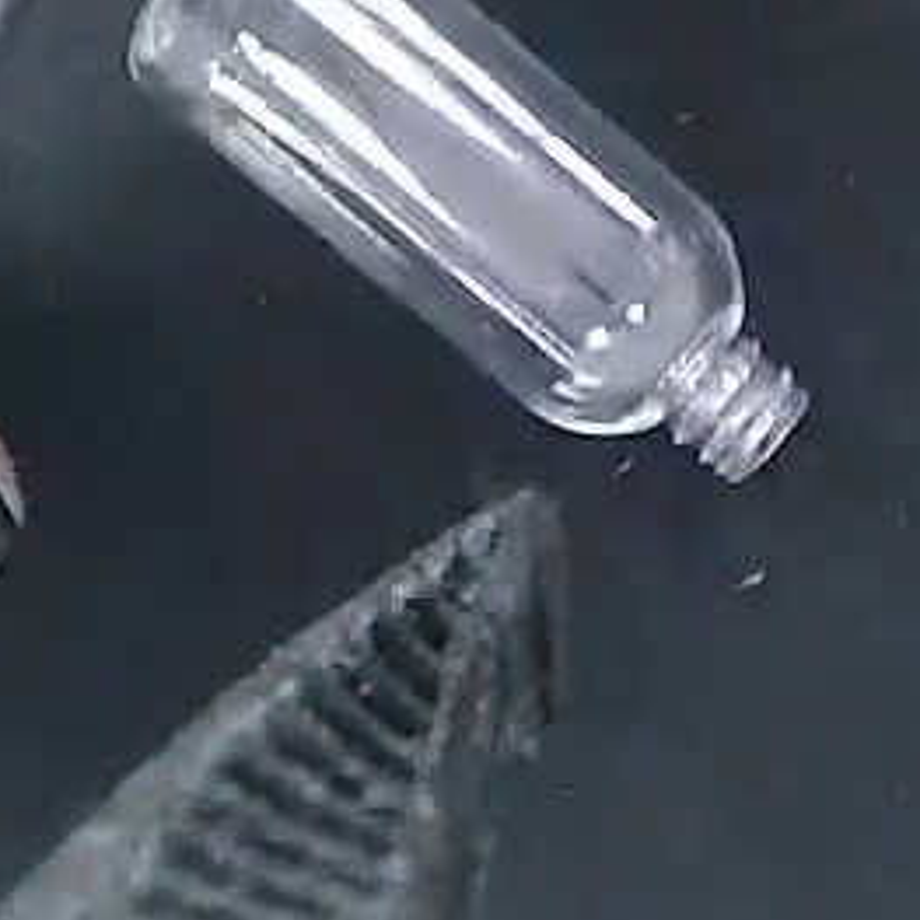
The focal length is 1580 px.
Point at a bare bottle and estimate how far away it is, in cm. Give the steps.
Pixel: (453, 187)
Edges: (396, 296), (573, 89)
Size in pixels = √((573 - 396)² + (296 - 89)²) = 272 px
Real size ≈ 4.4 cm
Depth = focal length × real size / size in pixels = 1580 × 4.4 / 272 = 25.6 cm
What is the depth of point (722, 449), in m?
0.257
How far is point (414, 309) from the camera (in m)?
0.257
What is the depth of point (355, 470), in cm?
26.1
